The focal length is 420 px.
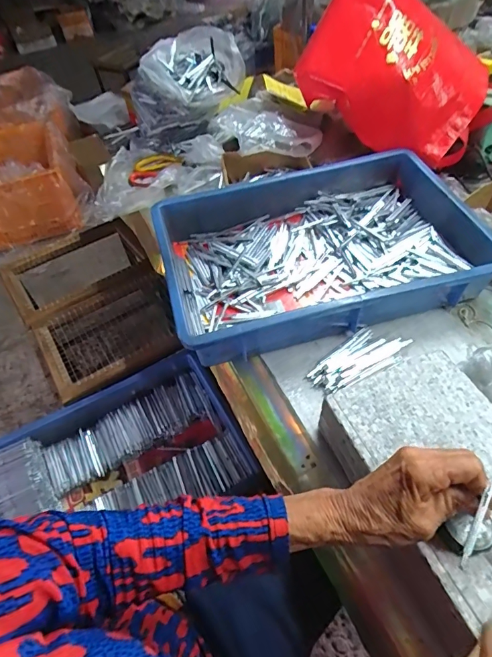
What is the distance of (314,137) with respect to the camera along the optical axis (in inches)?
28.99

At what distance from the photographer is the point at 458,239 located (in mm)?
593

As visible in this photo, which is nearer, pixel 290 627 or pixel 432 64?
pixel 290 627

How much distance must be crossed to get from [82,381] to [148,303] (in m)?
0.472

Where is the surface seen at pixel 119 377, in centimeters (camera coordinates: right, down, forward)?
(-25.6, 9.8, 84.8)

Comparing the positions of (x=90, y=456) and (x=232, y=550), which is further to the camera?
(x=90, y=456)

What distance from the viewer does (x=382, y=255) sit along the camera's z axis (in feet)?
2.018

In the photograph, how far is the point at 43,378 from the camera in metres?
1.269

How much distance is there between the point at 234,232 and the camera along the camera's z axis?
2.275ft

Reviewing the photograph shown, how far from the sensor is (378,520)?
29.7 cm

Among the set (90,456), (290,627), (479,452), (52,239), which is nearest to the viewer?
(479,452)

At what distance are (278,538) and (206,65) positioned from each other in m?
0.902

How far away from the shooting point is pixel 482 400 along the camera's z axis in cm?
40.1

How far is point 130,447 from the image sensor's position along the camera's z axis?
0.752 meters

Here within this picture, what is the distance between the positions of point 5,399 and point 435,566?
4.171ft

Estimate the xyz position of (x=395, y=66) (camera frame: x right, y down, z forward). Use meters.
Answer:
(0.237, -0.416, 0.654)

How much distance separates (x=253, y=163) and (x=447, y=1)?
894mm

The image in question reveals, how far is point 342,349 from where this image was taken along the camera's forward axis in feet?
1.756

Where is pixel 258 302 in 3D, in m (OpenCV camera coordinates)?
(0.018, -0.038, 0.597)

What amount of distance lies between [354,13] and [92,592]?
824 millimetres

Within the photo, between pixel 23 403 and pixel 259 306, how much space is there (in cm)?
94.5

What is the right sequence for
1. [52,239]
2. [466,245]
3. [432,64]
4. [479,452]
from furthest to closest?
1. [52,239]
2. [432,64]
3. [466,245]
4. [479,452]

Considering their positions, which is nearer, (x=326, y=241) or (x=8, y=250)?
(x=326, y=241)
